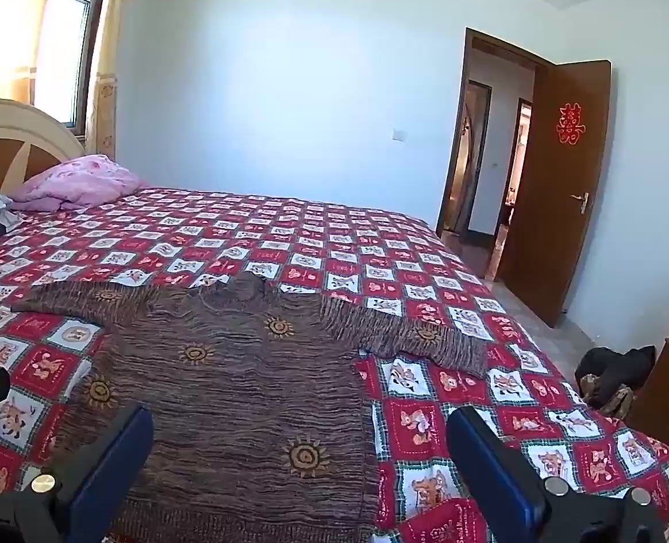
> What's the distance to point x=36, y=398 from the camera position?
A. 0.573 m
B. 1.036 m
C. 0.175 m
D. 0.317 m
D. 0.317 m
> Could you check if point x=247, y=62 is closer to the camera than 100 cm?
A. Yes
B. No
B. No
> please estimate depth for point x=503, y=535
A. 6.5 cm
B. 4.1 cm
A. 6.5 cm
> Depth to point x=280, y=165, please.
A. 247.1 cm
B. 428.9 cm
A. 247.1 cm
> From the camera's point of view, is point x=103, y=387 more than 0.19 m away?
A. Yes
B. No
A. Yes
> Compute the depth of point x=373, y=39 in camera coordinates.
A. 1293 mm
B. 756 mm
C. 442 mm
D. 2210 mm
D. 2210 mm
